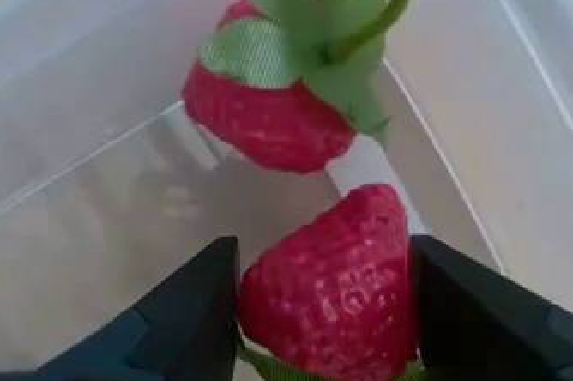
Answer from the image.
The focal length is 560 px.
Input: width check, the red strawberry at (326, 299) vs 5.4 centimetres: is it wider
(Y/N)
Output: N.
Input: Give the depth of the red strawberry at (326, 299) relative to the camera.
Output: Depth: 85 millimetres.
